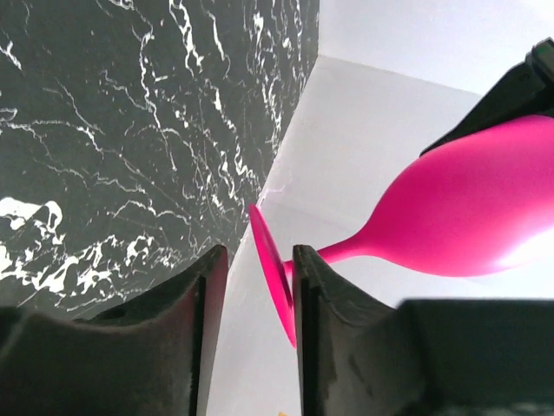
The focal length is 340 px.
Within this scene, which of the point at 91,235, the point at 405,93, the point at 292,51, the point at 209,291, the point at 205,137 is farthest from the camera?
the point at 405,93

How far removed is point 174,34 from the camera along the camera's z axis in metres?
0.279

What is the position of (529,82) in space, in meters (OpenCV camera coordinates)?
(0.148, -0.073, 0.198)

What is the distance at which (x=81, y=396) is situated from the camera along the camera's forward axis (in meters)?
0.041

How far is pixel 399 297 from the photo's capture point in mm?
697

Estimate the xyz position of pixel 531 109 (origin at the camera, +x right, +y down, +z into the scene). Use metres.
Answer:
(0.151, -0.058, 0.200)

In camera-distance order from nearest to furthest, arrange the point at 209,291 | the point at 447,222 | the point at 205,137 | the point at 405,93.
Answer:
the point at 209,291
the point at 447,222
the point at 205,137
the point at 405,93

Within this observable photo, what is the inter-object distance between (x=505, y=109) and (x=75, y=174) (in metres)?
0.274

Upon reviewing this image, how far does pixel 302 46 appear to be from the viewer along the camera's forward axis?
0.665 metres

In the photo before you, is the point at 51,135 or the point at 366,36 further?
the point at 366,36

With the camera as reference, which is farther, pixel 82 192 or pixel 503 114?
pixel 82 192

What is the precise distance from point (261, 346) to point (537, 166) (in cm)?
62.1

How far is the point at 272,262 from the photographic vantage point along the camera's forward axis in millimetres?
161

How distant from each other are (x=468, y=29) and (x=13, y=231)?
0.785m

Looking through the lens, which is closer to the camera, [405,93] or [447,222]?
[447,222]

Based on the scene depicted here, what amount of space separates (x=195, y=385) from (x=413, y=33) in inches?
31.67

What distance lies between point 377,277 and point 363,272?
0.030m

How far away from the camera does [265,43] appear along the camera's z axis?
0.477 meters

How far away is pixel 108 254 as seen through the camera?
29.0cm

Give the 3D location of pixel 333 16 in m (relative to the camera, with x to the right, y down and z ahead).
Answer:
(0.122, -0.418, 0.741)

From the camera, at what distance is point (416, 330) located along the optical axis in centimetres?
3.8

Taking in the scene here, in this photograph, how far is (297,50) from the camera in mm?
643

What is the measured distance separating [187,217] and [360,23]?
23.40 inches
